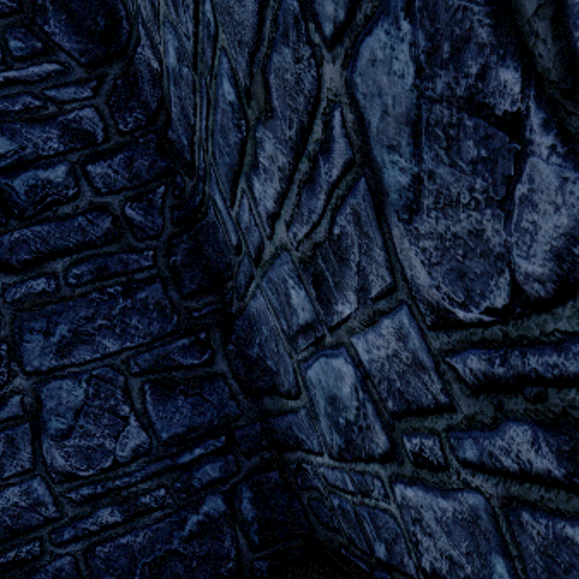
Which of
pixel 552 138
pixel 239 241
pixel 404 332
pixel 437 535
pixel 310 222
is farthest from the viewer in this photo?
pixel 239 241

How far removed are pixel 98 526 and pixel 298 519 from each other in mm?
1540

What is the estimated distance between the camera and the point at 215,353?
455cm

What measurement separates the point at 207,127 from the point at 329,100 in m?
1.88

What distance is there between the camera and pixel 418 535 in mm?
2228

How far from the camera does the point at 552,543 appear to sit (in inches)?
51.8

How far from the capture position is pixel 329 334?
2541 millimetres

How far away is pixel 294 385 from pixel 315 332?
93 cm

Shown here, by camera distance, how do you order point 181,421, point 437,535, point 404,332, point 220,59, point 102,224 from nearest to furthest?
point 404,332, point 437,535, point 220,59, point 181,421, point 102,224

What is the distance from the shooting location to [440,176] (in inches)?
53.3

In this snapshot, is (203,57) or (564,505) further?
(203,57)

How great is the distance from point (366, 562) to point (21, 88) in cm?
457

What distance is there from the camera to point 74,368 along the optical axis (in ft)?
14.3

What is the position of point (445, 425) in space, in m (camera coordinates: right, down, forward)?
(0.50, 0.44, 1.69)

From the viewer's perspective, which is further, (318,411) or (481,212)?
(318,411)

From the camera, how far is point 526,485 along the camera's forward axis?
4.45ft

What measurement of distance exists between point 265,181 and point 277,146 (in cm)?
34

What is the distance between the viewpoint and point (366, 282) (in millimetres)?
1955

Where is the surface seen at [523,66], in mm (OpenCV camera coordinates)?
(420, -389, 1023)

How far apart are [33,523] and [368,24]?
4.09 m

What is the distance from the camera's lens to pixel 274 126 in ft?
7.81

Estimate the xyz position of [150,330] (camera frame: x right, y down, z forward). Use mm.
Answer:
(-1121, 364, 4551)

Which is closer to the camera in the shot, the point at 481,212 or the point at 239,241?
the point at 481,212
